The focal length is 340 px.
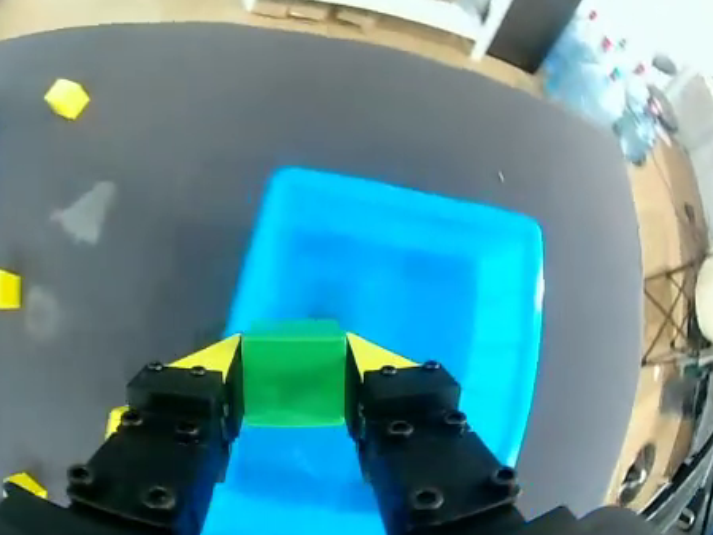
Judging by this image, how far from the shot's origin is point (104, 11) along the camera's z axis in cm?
105.2

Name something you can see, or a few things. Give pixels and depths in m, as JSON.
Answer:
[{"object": "green cube", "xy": [292, 380], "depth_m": 0.102}]

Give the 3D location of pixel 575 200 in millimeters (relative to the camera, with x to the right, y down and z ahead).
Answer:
(229, -58, 289)

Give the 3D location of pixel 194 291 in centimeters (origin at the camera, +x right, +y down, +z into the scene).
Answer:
(-11.3, 2.0, 21.9)

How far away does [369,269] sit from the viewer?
23.5 cm

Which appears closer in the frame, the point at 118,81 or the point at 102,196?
the point at 102,196

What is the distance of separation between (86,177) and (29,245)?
0.294ft

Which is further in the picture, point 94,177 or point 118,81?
point 118,81

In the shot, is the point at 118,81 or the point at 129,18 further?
the point at 129,18

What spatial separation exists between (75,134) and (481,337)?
0.41 metres

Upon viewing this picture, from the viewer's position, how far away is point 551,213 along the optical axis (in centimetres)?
28.0

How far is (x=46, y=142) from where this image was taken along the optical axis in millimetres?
218

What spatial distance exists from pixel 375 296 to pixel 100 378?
217mm

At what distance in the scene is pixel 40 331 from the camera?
0.19 meters

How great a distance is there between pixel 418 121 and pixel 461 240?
129mm

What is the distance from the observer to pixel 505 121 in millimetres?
295

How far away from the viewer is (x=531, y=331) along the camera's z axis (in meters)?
0.18

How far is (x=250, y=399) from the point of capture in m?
0.10
